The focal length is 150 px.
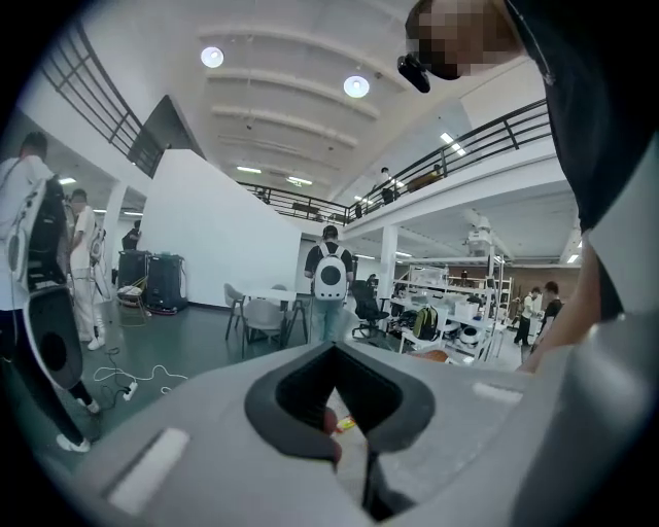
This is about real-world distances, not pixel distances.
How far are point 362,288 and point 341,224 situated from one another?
294.9cm

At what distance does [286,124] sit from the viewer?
3.768 m

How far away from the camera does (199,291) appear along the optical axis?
102.57 inches

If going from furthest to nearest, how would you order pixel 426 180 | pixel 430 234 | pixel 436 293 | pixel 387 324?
pixel 430 234
pixel 387 324
pixel 426 180
pixel 436 293

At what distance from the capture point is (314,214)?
5179mm

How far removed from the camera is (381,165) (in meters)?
5.066

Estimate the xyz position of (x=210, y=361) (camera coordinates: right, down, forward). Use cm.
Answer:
(-130.3, 105.0, 128.7)

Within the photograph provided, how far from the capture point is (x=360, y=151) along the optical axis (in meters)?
4.490

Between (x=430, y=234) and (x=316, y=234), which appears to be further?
(x=316, y=234)

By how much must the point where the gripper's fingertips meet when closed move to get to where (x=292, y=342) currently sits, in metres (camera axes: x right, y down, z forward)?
(-0.575, 1.111, 2.080)

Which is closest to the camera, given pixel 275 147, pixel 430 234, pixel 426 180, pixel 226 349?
pixel 226 349

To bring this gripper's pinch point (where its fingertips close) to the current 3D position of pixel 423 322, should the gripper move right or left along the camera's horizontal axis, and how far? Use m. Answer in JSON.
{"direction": "right", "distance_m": 1.133}

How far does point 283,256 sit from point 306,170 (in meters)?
4.976

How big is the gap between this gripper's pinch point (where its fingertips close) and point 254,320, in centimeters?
181.1

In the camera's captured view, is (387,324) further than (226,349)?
Yes

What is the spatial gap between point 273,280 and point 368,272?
5406 millimetres

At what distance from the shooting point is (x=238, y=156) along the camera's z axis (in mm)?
5208

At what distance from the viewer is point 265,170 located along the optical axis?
6026 mm

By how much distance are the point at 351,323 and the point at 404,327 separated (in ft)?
4.100

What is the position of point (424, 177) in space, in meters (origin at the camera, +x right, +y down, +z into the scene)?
(1.815, -1.700, 2.504)

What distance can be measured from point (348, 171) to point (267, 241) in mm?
4203

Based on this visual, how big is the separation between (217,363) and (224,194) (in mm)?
3064

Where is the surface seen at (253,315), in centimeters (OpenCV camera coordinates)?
(-85.0, 55.6, 158.8)

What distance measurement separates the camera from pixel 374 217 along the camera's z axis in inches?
137.44

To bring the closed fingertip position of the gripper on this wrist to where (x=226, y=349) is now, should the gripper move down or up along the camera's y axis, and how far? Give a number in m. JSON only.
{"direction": "down", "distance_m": 0.999}

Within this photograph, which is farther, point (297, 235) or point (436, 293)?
point (297, 235)

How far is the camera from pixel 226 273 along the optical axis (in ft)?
9.207
